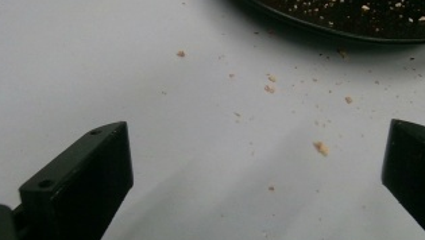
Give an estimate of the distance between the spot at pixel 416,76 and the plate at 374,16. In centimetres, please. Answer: 4.4
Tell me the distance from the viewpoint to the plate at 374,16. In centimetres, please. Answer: 17.7
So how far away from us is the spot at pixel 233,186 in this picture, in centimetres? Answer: 12.7
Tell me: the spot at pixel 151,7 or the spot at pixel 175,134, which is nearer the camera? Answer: spot at pixel 175,134
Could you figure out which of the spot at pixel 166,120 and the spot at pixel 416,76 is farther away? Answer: spot at pixel 416,76
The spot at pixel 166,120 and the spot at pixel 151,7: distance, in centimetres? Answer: 8.9
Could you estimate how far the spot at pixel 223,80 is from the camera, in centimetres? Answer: 15.9
